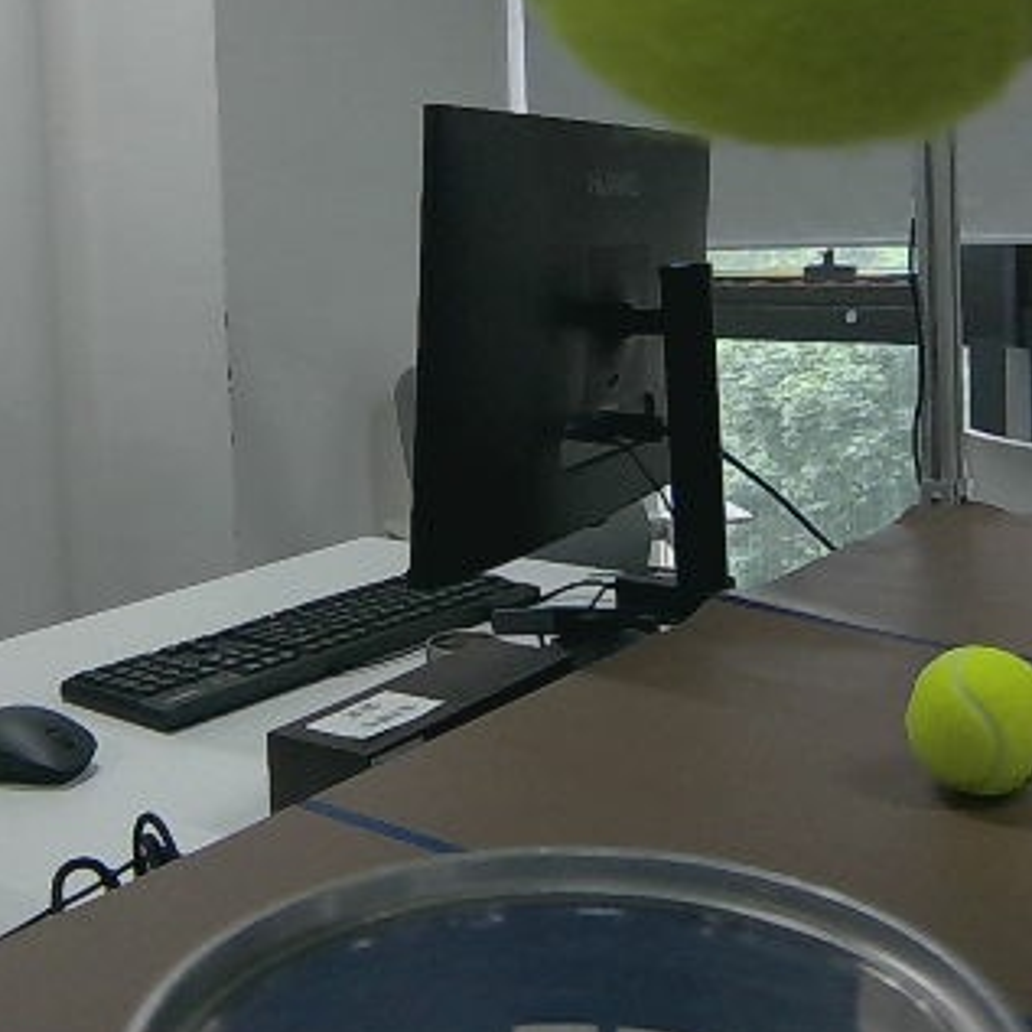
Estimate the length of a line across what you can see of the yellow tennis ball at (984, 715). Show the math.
True span ≈ 6.6 cm
Edges: (930, 770), (1031, 669)
Apparent span = √((1031 - 930)² + (770 - 669)²) = 143 px
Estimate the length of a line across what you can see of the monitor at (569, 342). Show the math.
True span ≈ 31.2 cm
Edges: (569, 122), (569, 535)
Apparent span = 535 - 122 = 413 px
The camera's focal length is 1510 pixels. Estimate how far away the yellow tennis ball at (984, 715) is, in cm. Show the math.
Depth = focal length × true span / apparent span = 1510 × 6.6 / 143 = 69.7 cm
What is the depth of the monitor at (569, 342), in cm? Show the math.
Depth = focal length × true span / apparent span = 1510 × 31.2 / 413 = 114.1 cm
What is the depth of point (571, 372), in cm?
113.6
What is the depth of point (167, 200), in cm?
236.6
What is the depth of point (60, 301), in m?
2.506
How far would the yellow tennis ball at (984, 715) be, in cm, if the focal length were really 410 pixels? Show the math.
Depth = focal length × true span / apparent span = 410 × 6.6 / 143 = 18.9 cm
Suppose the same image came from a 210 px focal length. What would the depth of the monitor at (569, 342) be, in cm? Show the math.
Depth = focal length × true span / apparent span = 210 × 31.2 / 413 = 15.9 cm
